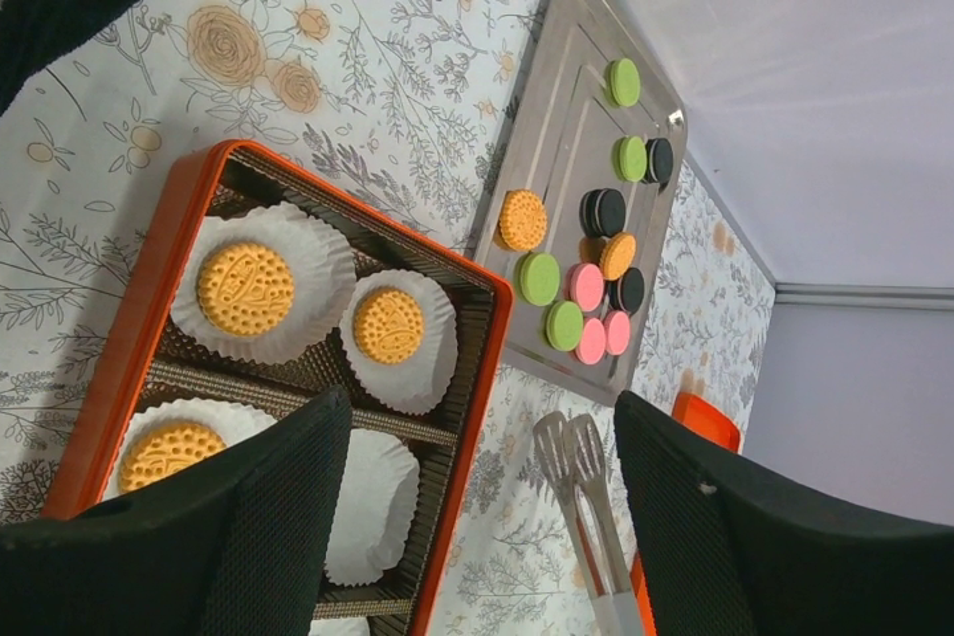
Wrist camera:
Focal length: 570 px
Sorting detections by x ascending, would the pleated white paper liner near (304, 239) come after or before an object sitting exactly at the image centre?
before

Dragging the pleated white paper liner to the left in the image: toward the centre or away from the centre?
away from the centre

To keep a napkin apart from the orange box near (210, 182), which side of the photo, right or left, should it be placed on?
right

